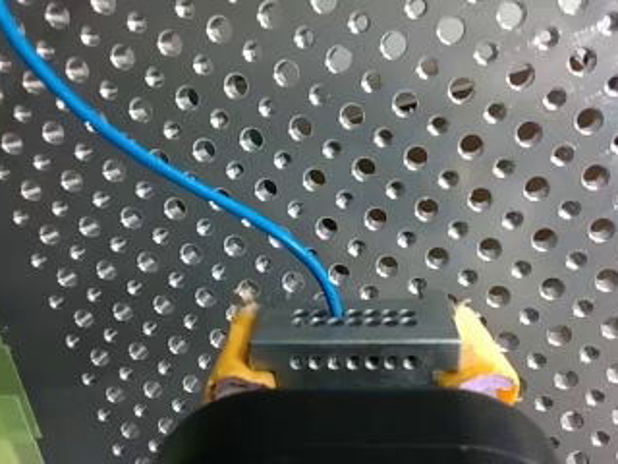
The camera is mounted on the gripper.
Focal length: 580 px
The point at (255, 277) or the point at (582, 116): which one is farther away from the camera? Return JSON.
Answer:
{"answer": "point at (255, 277)"}
Is the point at (188, 412) farther from the camera than the point at (508, 97)? Return JSON.
Answer:
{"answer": true}
What's the z-distance of the point at (64, 140) from the camera, in centimeters? Round it. Return JSON.
Answer:
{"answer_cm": 24}
Which has more distance from the camera: the point at (33, 165) or the point at (468, 401)? Return JSON.
Answer:
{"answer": "point at (33, 165)"}
Using depth, how far is the point at (64, 140) from the point at (188, 412), in centimeters? Round it. Return JSON.
Answer:
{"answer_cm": 13}
